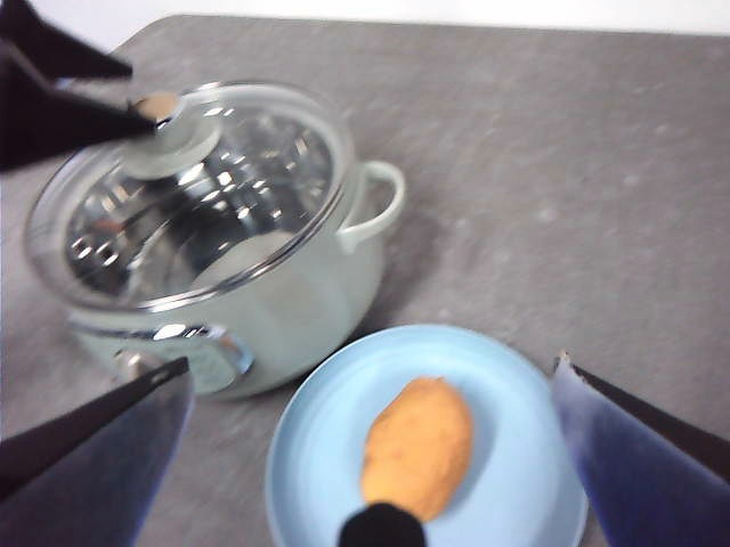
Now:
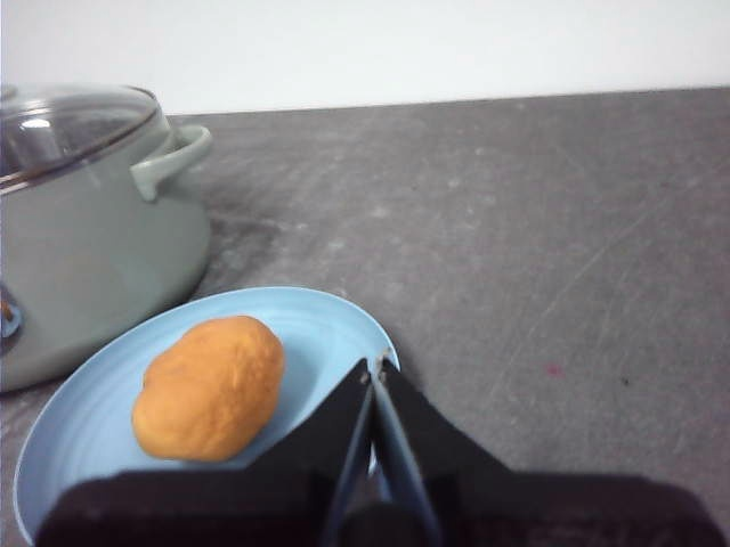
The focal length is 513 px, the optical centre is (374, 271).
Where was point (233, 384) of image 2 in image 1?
[443, 474]
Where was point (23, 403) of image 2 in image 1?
[244, 407]
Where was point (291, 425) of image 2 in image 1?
[476, 483]
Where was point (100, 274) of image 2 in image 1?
[311, 323]
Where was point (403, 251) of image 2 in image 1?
[572, 277]
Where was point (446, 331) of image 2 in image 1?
hidden
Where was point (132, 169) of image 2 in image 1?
[338, 233]
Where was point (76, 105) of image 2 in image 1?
[259, 107]
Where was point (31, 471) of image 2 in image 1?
[276, 499]
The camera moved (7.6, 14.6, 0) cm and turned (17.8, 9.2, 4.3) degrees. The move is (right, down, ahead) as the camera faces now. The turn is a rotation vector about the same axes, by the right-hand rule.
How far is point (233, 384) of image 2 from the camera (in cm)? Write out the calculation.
Same point in image 1: (443, 474)
Lens distortion: small
With the camera's turn undone = (443, 474) rotated by (-17.8, -9.2, -4.3) degrees = (390, 684)
Parallax in y = 684 − 384 = 300 px
Pixels from centre = 684 − 271 = 413 px
Depth = (focal length × move down − pixels from centre × move ahead) / parallax = (513 × 14.6 − 413 × 0) / 300 = (7489.8 − 0) / 300 = 7489.8 / 300 = 25.0 cm
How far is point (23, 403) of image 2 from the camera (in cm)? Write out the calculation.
Same point in image 1: (244, 407)
Lens distortion: small
With the camera's turn undone = (244, 407) rotated by (-17.8, -9.2, -4.3) degrees = (142, 631)
Parallax in y = 631 − 403 = 228 px
Pixels from centre = 631 − 271 = 360 px
Depth = (focal length × move down − pixels from centre × move ahead) / parallax = (513 × 14.6 − 360 × 0) / 228 = (7489.8 − 0) / 228 = 7489.8 / 228 = 32.9 cm
